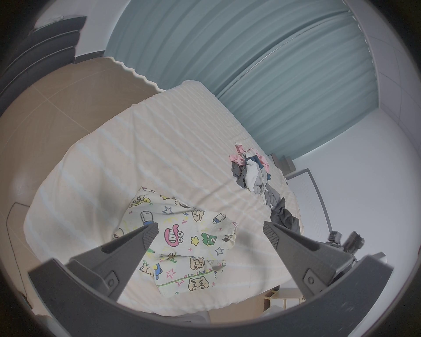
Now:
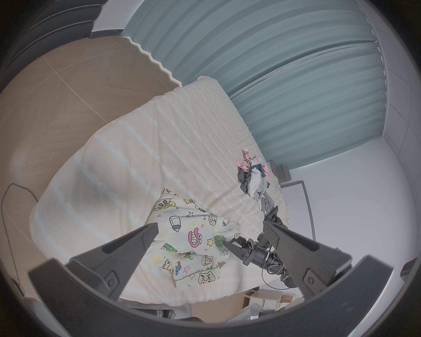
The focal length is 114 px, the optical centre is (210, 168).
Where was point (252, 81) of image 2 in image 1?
[235, 76]
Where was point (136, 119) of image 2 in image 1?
[113, 125]
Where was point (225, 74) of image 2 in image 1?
[209, 74]
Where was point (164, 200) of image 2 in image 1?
[138, 197]
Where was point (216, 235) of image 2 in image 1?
[204, 232]
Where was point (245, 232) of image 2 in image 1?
[248, 229]
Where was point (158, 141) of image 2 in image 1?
[135, 142]
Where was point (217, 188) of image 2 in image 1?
[207, 183]
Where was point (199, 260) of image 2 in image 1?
[186, 263]
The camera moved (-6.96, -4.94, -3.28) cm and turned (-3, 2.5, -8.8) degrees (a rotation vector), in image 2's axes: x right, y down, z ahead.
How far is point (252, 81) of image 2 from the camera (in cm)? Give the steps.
Same point in image 1: (235, 76)
Lens distortion: too large to triangulate
Estimated depth: about 102.5 cm
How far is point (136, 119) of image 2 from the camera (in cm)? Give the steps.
Same point in image 1: (113, 125)
Lens distortion: too large to triangulate
Estimated depth: about 28.2 cm
